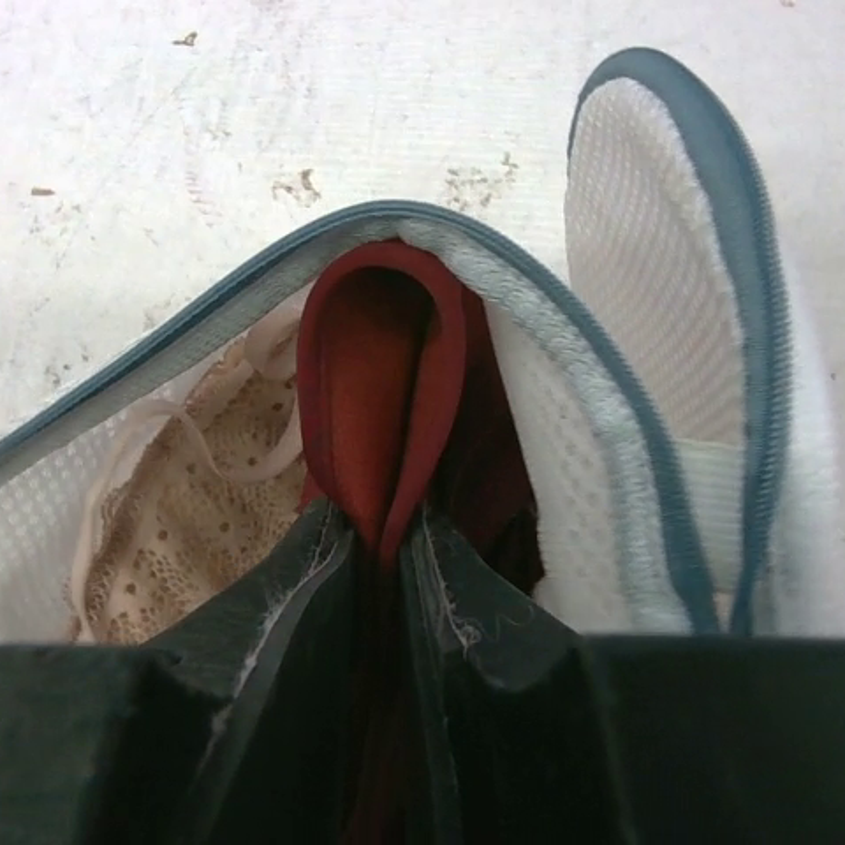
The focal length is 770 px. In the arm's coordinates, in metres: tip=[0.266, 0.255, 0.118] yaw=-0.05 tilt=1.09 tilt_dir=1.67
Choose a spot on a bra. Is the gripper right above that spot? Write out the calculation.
Bra: at (382, 379)
Spot straight below the gripper: (375, 514)
Gap right in the picture: about 0.008 m
Gap up in the picture: about 0.021 m
Picture right, in the arm's axes = (cos(yaw), sin(yaw)) = (cos(-0.05), sin(-0.05)) = (0.999, -0.050)
Picture up, in the arm's axes = (-sin(yaw), cos(yaw)) = (0.050, 0.999)
Move = gap right * picture right + gap up * picture up = 0.008 * (0.999, -0.050) + 0.021 * (0.050, 0.999) = (0.009, 0.021) m
New position = tip + move = (0.266, 0.255) + (0.009, 0.021) = (0.275, 0.276) m
Distance to move = sqrt(0.009^2 + 0.021^2) = 0.023 m
Lined up (within 0.02 m)? 0.023 >= 0.02, so no
